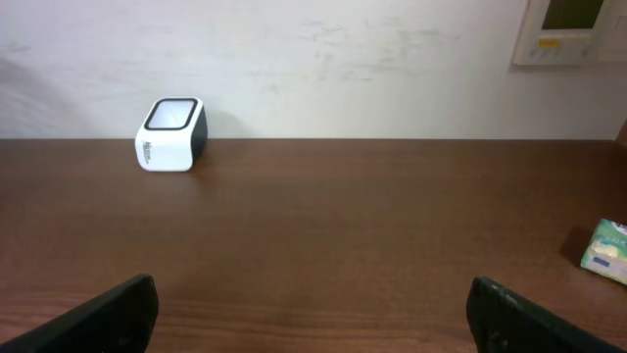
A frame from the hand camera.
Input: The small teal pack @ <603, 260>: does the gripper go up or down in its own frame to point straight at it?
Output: Go down.
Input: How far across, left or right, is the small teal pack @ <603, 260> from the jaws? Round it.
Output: My estimate is 29 centimetres to the right.
